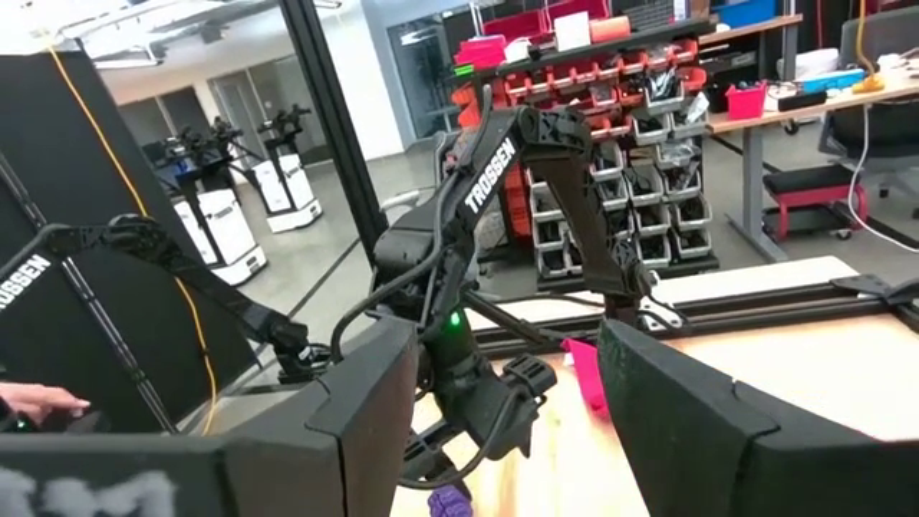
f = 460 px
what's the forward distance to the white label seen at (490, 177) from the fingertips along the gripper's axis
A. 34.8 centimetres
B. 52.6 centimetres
A

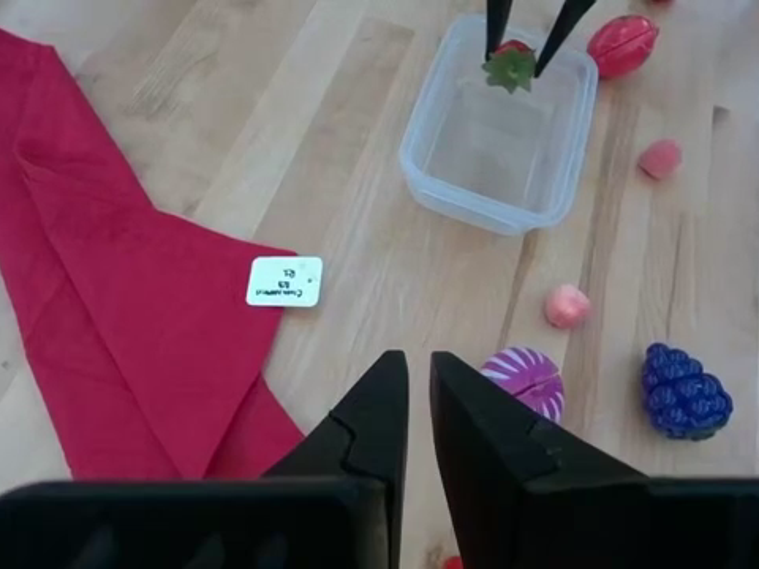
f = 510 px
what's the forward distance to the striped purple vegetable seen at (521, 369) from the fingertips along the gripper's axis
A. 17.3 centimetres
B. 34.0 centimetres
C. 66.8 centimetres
A

